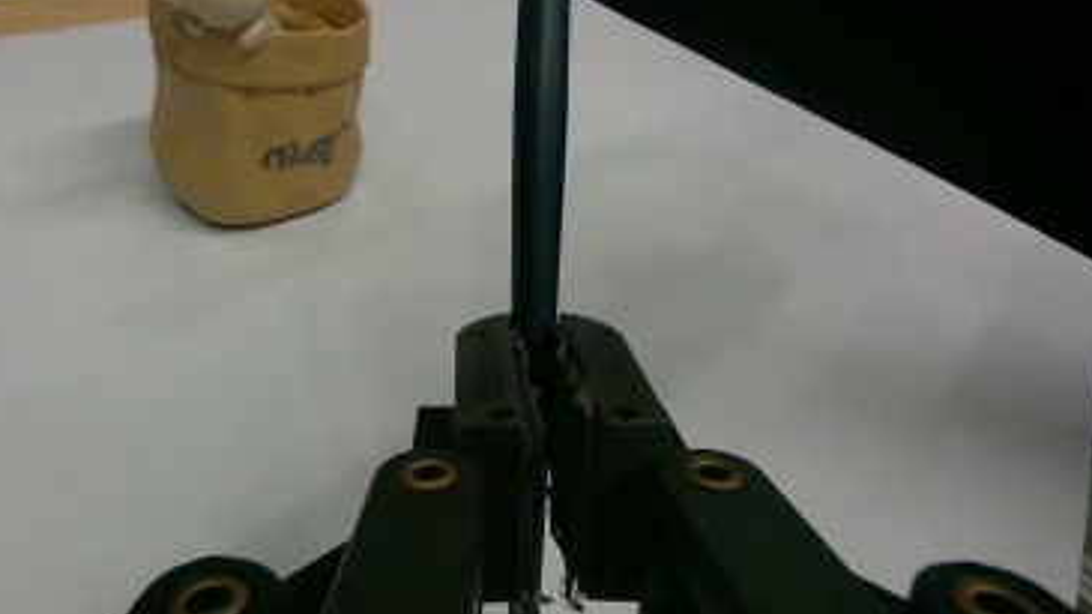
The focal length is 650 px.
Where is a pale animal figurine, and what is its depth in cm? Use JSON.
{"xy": [258, 25], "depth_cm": 20.6}
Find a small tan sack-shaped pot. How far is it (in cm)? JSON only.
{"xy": [255, 115], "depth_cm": 22.6}
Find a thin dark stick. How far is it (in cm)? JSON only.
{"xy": [540, 103], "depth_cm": 8.5}
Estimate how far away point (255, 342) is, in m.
0.220
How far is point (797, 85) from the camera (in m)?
0.560
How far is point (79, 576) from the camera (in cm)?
15.7
